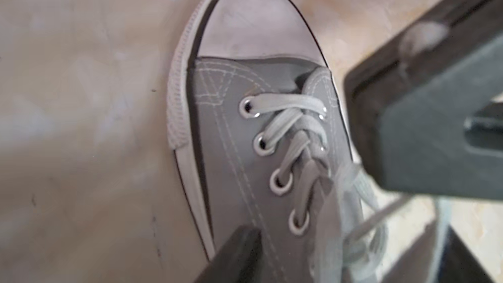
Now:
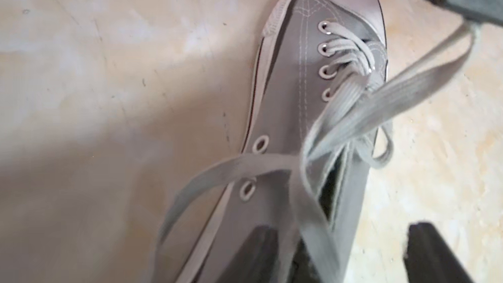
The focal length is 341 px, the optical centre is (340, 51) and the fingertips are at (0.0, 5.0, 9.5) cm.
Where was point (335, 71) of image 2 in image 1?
[290, 176]
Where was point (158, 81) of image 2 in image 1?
[56, 194]
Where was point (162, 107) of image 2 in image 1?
[62, 229]
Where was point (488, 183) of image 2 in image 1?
[485, 222]
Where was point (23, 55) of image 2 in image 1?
out of view
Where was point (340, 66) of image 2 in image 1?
[293, 164]
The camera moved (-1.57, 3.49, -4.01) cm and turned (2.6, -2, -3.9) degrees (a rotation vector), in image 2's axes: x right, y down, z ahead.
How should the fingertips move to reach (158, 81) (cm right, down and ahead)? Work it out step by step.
Match in image 1: (56, 194)
Lens distortion: small
With the camera's turn undone = (56, 194) rotated by (-2.6, 2, 3.9) degrees = (61, 189)
Shift in y = 189 - 81 = 108 px
Pixels from centre = 189 - 51 = 138 px
Depth = (focal length × move down - pixels from centre × move ahead) / shift = (341 × 3.49 - 138 × (-4.01)) / 108 = (1190.09 - (-553.38)) / 108 = 1743.47 / 108 = 16.1 cm
Right of the camera = (x - centre x) × depth / focal length = (158 - 340) × 16.1 / 341 = -8.6 cm
Down from the camera = (y - centre y) × depth / focal length = (81 - 51) × 16.1 / 341 = 1.4 cm
Offset = (right, down, depth) - fingertips = (-8.6, 1.4, 16.1) - (0.0, 5.0, 9.5) = (-8.6, -3.6, 6.6) cm
If I closed now, would that point be between the fingertips? no
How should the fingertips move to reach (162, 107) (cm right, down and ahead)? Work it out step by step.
Match in image 1: (62, 229)
Lens distortion: small
With the camera's turn undone = (62, 229) rotated by (-2.6, 2, 3.9) degrees = (63, 225)
Shift in y = 225 - 107 = 118 px
Pixels from centre = 225 - 51 = 174 px
Depth = (focal length × move down - pixels from centre × move ahead) / shift = (341 × 3.49 - 174 × (-4.01)) / 118 = (1190.09 - (-697.74)) / 118 = 1887.83 / 118 = 16.0 cm
Right of the camera ≈ -8.4 cm
Down from the camera ≈ 2.4 cm
Offset = (right, down, depth) - fingertips = (-8.4, 2.4, 16.0) - (0.0, 5.0, 9.5) = (-8.4, -2.6, 6.5) cm
If I closed now, would that point be between the fingertips? no
